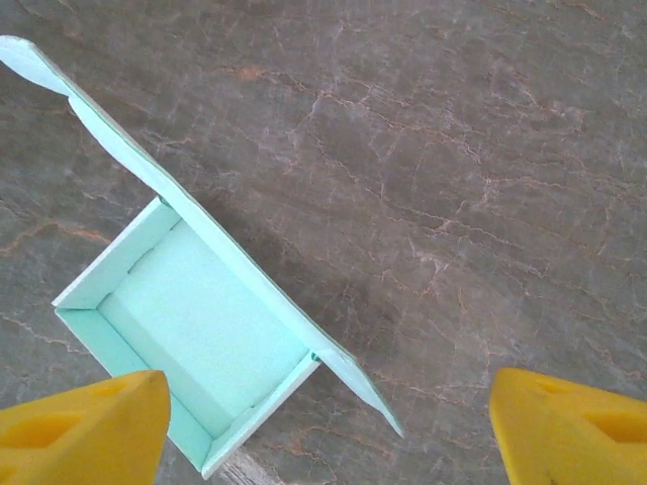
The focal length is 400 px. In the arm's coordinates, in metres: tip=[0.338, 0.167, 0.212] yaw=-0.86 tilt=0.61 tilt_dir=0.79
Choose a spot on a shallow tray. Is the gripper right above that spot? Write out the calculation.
Shallow tray: pixel (197, 332)
Going straight down, the gripper lands at: (343, 329)
Offset right in the picture ≈ -0.107 m
Offset up in the picture ≈ -0.003 m
Picture right, in the arm's axes = (cos(yaw), sin(yaw)) = (cos(-0.86), sin(-0.86)) = (0.652, -0.758)
Picture up, in the arm's axes = (-sin(yaw), cos(yaw)) = (0.758, 0.652)
Move = offset right · picture right + offset up · picture up = -0.107 · (0.652, -0.758) + (-0.003) · (0.758, 0.652) = (-0.072, 0.079) m
New position = tip + move = (0.338, 0.167) + (-0.072, 0.079) = (0.266, 0.246) m
Length of the move = √((-0.072)² + 0.079²) = 0.107 m
Lined up (within 0.02 m)? 0.107 ≥ 0.02, so no
